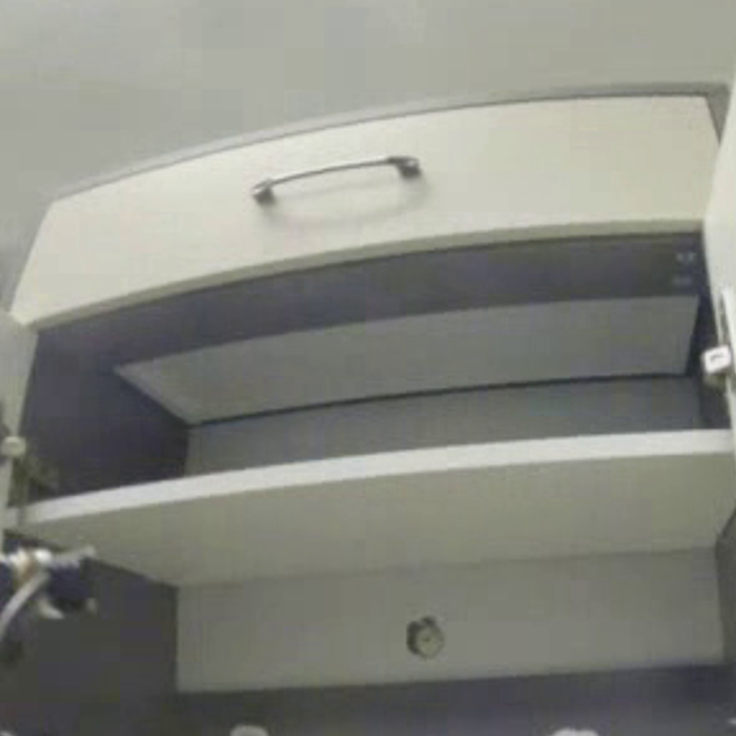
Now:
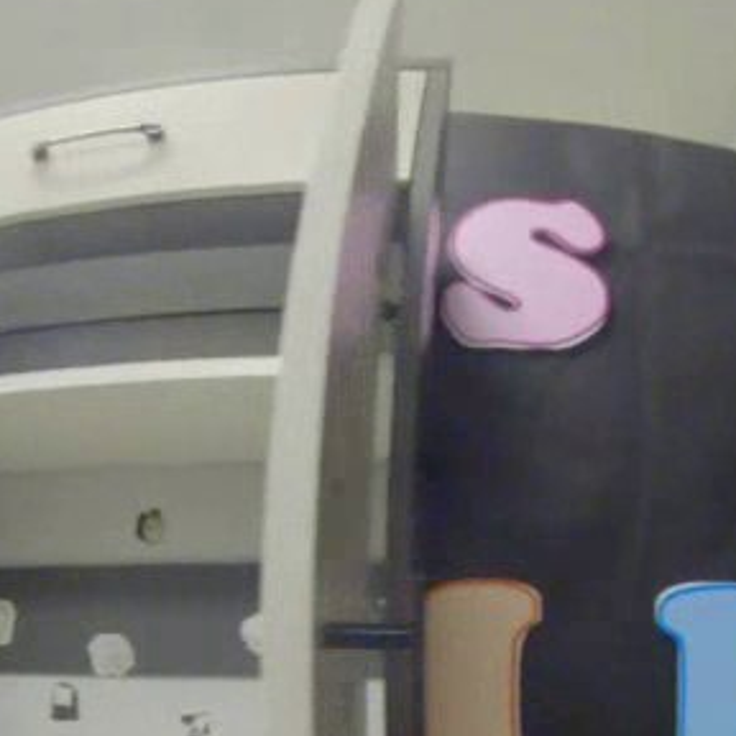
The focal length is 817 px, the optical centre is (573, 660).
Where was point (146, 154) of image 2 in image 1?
[401, 192]
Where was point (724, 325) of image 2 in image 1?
out of view
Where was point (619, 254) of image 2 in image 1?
out of view
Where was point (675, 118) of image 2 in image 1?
out of view
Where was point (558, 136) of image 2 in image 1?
out of view
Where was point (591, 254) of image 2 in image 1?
out of view
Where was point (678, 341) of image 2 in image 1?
out of view
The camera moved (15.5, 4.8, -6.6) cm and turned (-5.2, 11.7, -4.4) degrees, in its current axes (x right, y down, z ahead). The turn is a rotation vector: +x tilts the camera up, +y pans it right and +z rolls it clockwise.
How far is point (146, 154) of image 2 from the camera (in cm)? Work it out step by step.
In image 1: (401, 192)
Lens distortion: too large to triangulate
Depth ≈ 44.3 cm
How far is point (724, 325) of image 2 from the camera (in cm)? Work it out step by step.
In image 1: out of view, so can't triangulate
Depth ≈ 90.3 cm
